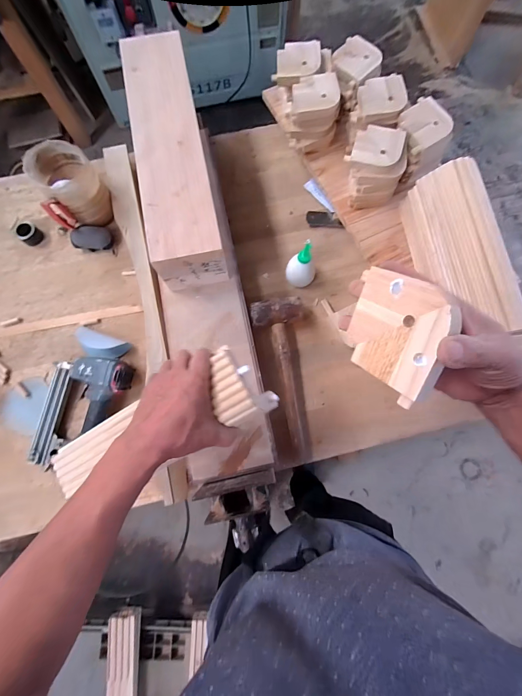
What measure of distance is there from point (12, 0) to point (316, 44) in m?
1.33

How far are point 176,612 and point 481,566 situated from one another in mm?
1283

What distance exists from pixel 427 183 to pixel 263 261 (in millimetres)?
351

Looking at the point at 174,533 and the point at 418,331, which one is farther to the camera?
the point at 174,533

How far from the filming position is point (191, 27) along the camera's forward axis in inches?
48.83

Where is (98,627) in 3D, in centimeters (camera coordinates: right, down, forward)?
(-55.8, 95.8, 103.8)

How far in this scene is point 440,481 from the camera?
52.39 inches

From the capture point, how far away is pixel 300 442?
0.59m

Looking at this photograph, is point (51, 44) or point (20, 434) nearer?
point (20, 434)

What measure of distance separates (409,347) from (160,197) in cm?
47.0

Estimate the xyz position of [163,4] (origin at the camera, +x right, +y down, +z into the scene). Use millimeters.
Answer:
(-389, -1366, 1202)

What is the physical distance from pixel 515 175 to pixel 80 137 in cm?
223.1

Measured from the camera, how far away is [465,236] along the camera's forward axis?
0.53 m

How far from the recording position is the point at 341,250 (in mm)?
690

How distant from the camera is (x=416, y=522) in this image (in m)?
1.33

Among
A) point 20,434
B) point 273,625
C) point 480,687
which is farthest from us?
point 20,434

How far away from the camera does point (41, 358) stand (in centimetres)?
63.8

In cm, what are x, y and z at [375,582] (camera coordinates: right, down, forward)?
(10.6, 21.5, 27.8)

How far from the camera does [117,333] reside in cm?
65.8

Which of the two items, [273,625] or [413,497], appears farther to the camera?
[413,497]

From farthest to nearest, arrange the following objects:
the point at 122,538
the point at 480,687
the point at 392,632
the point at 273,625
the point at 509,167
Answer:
the point at 509,167, the point at 122,538, the point at 273,625, the point at 392,632, the point at 480,687

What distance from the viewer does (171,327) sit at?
0.59 m

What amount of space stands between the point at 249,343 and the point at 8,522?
56.1 centimetres
